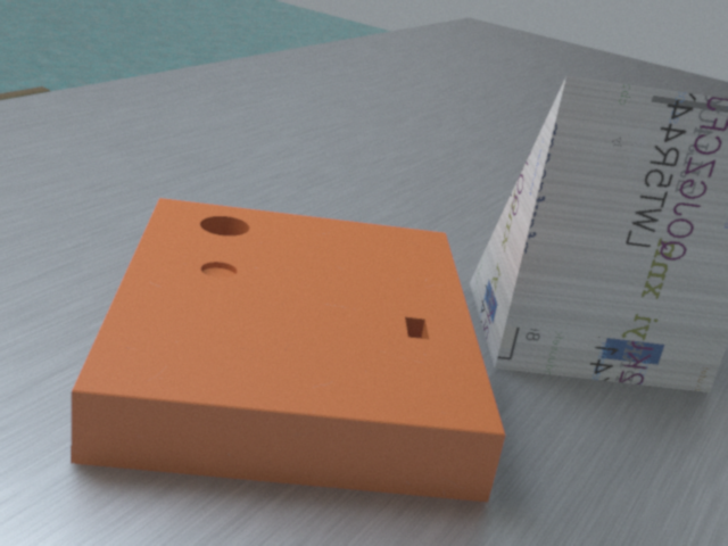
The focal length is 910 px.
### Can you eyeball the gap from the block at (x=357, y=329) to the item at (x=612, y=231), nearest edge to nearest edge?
0.8 inches

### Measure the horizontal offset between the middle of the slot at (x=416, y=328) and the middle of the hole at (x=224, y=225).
4.9 inches

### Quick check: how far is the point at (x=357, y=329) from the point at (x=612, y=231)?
4.8 inches

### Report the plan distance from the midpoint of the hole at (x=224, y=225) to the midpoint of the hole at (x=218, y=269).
2.0 inches

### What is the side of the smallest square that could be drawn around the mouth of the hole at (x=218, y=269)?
0.7 inches

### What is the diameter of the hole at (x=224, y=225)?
1.0 inches

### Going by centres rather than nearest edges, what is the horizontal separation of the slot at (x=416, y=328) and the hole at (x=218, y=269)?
3.7 inches

